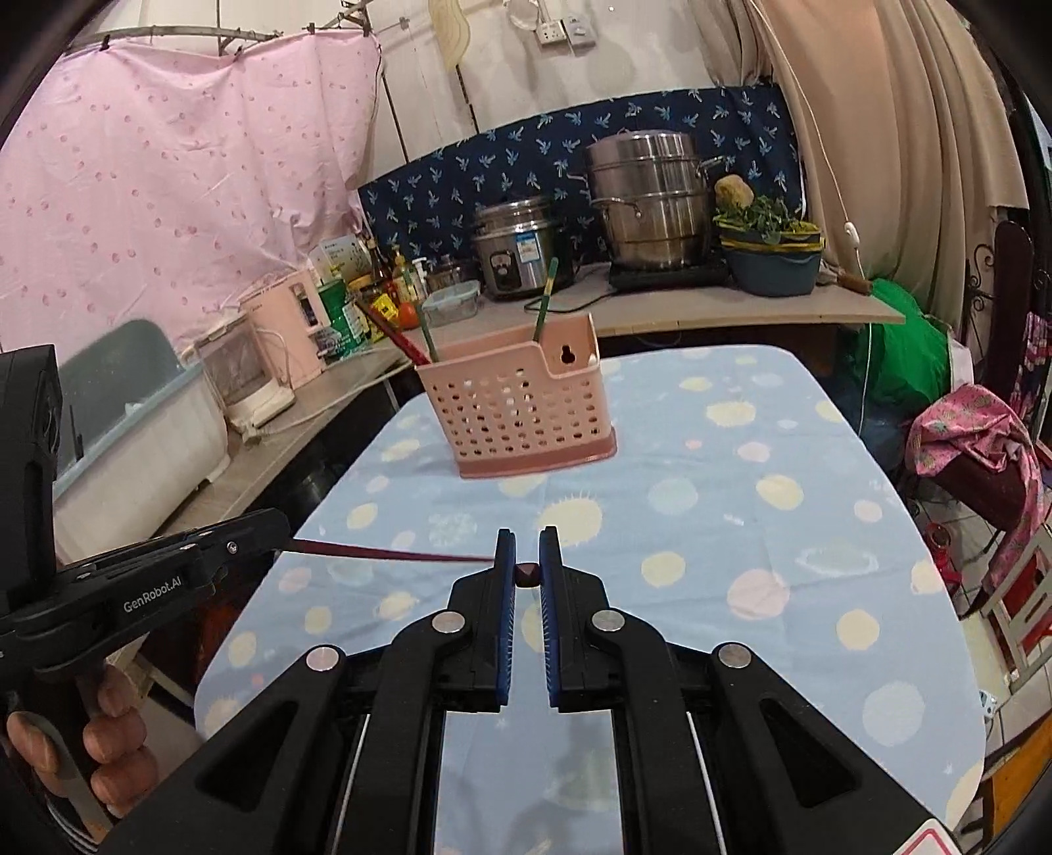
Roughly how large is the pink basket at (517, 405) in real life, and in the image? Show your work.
Actual size ≈ 17.9 cm
Edge pixels: (438, 417), (601, 381)
Apparent size = sqrt((601 - 438)^2 + (417 - 381)^2) = 167 px
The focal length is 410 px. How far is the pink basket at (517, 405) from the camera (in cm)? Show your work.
Depth = focal length * actual size / apparent size = 410 * 17.9 / 167 = 43.9 cm
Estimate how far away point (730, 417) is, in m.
0.436
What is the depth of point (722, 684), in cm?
5.4
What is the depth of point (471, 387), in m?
0.408
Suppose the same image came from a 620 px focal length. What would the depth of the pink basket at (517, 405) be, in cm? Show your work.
Depth = focal length * actual size / apparent size = 620 * 17.9 / 167 = 66.5 cm
